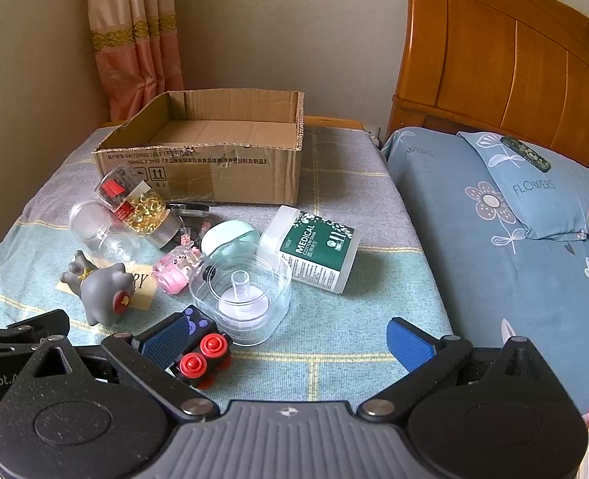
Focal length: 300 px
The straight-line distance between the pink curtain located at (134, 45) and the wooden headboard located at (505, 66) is 42.8 inches.
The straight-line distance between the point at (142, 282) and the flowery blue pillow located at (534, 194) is 30.9 inches.
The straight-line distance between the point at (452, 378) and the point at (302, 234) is 8.3 inches.
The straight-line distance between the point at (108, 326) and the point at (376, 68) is 42.1 inches.
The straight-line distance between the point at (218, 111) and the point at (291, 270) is 15.1 inches.
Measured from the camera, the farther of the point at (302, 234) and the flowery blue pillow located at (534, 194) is the flowery blue pillow located at (534, 194).
